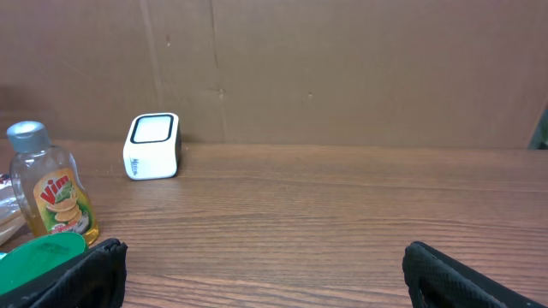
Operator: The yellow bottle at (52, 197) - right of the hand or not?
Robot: no
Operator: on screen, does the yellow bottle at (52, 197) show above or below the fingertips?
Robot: above
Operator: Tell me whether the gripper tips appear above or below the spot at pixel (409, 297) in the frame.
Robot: above
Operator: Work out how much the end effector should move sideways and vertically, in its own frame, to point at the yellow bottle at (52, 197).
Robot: left 0.245 m and down 0.101 m
